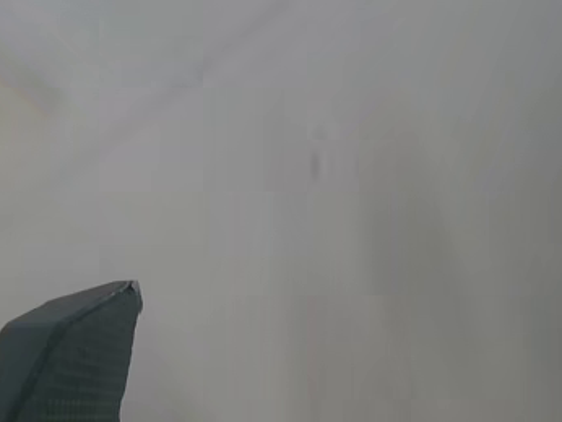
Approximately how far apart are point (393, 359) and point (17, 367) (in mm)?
120

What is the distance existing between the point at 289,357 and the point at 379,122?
0.096 m

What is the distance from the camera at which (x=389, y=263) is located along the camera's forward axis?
0.190 metres

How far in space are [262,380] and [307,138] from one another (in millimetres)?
97

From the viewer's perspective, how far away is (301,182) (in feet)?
0.738

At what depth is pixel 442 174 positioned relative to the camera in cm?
20.6

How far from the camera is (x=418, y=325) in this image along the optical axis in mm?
173

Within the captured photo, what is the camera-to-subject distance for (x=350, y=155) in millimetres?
225

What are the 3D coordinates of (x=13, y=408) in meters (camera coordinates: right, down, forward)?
(-0.027, 0.020, 0.062)

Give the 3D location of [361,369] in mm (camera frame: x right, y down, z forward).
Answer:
(22, 43, 171)

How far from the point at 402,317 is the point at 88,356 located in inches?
4.51

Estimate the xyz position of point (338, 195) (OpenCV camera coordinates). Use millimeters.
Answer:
(19, -5, 215)

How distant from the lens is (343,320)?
183 millimetres

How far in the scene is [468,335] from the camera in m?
0.166

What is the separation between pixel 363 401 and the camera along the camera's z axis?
16.5cm

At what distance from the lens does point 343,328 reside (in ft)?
0.594
